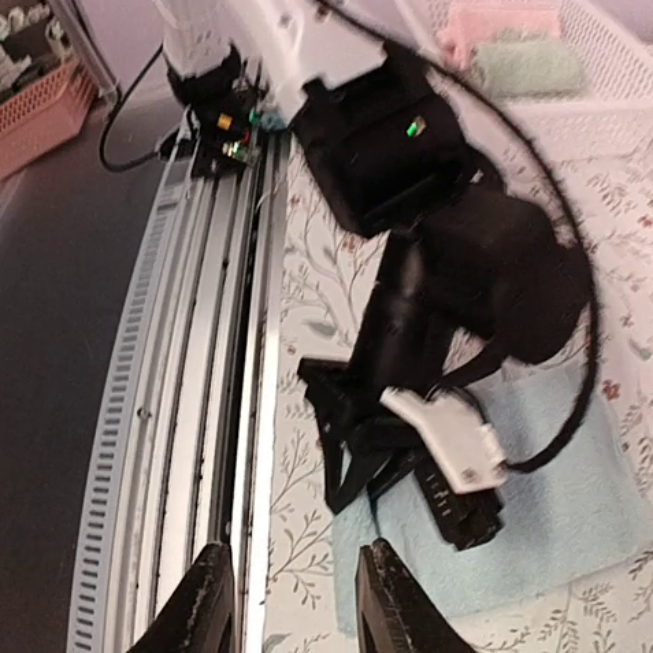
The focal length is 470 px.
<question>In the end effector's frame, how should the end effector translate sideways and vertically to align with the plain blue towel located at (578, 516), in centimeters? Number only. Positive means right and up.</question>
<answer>(20.4, -15.3)</answer>
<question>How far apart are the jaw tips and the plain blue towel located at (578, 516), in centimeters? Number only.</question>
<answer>28.2</answer>
